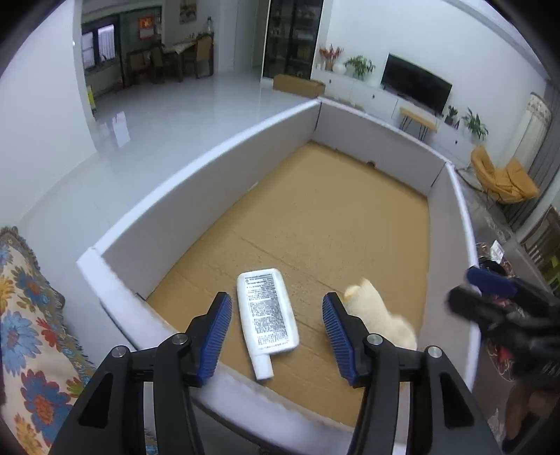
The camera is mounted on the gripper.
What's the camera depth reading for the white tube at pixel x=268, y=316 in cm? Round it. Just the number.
19
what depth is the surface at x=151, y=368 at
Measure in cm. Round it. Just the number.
6
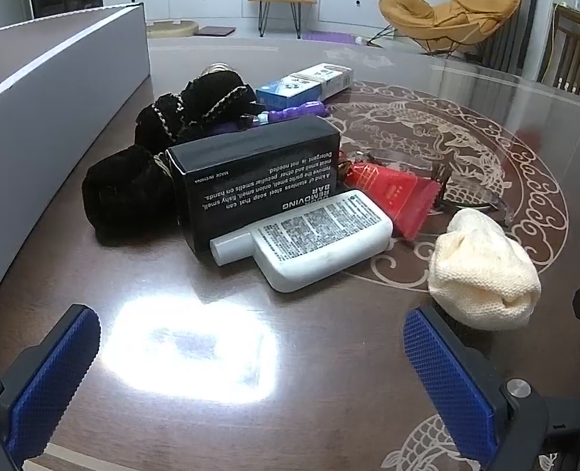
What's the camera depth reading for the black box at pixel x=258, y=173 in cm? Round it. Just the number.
20
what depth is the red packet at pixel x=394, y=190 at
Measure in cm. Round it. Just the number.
24
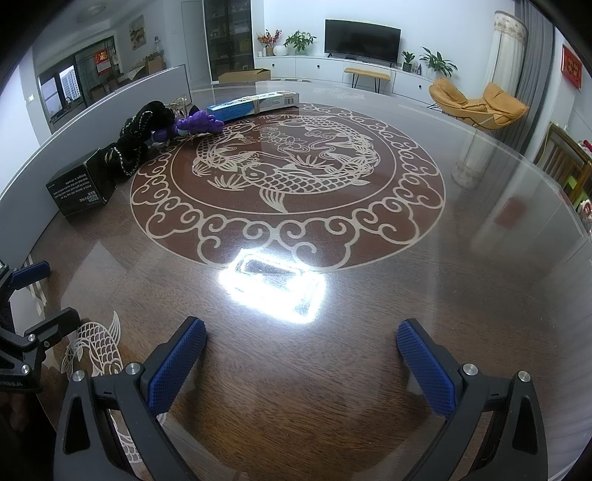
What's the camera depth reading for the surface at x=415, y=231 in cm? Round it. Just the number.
16
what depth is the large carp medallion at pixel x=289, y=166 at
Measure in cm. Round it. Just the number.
20
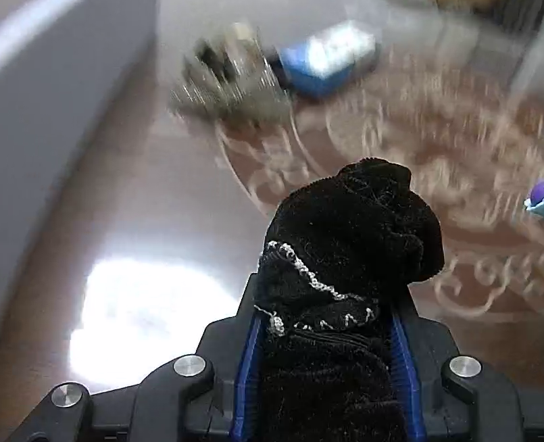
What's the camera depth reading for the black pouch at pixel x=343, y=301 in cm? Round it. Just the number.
10
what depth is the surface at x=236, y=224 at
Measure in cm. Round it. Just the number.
24
